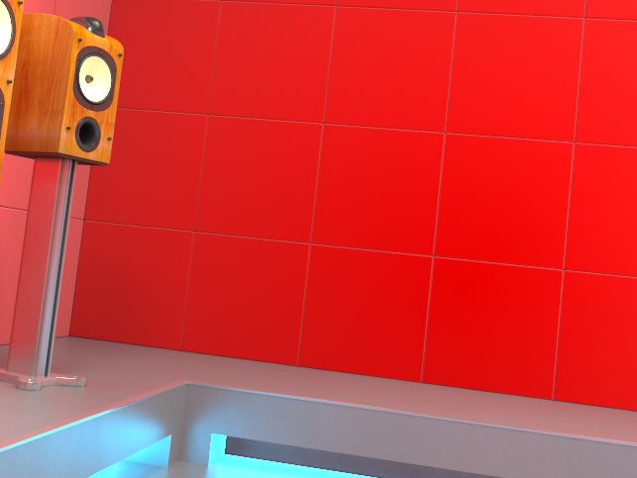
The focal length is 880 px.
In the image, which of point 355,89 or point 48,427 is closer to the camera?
point 48,427

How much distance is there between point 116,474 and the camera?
257 cm

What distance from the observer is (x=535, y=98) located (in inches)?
137

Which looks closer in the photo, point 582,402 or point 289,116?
point 582,402

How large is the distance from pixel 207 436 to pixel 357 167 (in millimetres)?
1303

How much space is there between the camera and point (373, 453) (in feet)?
8.95

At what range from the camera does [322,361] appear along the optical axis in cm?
357

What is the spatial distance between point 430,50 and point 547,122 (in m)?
0.55

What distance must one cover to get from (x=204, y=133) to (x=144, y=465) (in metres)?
1.51

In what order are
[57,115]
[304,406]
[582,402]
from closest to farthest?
[57,115]
[304,406]
[582,402]

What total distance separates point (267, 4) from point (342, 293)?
1259 mm

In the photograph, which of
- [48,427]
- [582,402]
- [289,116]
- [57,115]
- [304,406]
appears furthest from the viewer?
[289,116]

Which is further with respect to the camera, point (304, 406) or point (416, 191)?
point (416, 191)

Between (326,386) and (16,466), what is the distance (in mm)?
1473

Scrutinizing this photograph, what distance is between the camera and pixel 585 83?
3.45m

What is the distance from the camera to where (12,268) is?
321 cm

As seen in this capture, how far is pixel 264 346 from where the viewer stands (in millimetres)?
3613

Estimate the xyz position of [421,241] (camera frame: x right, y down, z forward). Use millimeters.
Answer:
(411, 11, 3529)

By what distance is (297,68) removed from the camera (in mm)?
3645

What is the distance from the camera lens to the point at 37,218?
2492 mm

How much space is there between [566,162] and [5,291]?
218 centimetres

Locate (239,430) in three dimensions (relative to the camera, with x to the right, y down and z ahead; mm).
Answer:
(-250, 604, 2800)

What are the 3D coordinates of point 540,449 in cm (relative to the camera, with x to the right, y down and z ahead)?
(65, 62, 265)
